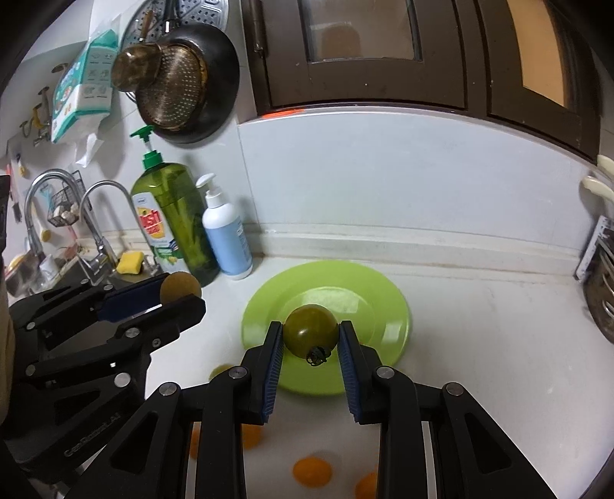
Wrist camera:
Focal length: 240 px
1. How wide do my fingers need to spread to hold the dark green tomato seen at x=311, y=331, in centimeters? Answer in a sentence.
In reality, the dark green tomato seen at x=311, y=331 is 2.8 cm wide.
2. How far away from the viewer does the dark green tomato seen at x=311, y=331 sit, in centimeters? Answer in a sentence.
The camera is separated from the dark green tomato seen at x=311, y=331 by 10.8 cm.
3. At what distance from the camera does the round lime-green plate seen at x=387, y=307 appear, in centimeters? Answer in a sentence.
The camera sees the round lime-green plate seen at x=387, y=307 at a depth of 30.3 cm.
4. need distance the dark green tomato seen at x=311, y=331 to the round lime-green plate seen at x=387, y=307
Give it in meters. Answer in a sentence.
A string stretched from the dark green tomato seen at x=311, y=331 to the round lime-green plate seen at x=387, y=307 would measure 0.223 m.
